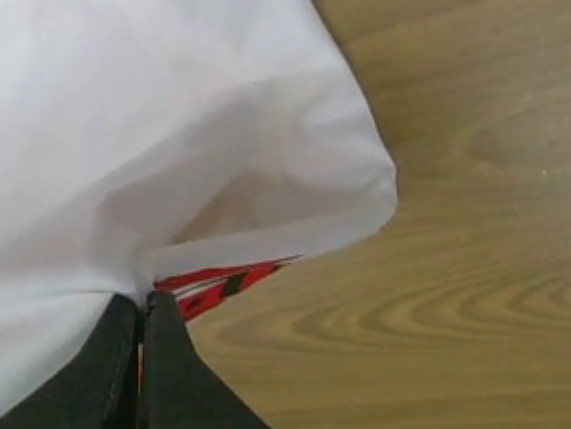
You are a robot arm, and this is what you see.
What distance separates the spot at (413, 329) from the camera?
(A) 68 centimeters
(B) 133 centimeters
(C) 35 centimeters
C

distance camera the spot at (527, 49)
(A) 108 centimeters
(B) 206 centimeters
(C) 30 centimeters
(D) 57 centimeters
C

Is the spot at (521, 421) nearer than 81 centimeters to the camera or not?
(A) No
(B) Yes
B

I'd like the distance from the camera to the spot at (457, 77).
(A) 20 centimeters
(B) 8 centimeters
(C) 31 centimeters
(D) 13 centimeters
C

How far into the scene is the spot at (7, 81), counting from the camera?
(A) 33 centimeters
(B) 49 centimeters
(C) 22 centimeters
A

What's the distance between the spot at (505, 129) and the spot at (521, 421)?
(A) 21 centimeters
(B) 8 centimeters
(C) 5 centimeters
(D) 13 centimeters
D

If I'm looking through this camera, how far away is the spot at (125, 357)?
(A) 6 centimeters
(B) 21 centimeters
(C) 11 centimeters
C

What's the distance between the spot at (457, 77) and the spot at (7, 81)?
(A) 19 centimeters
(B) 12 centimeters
A

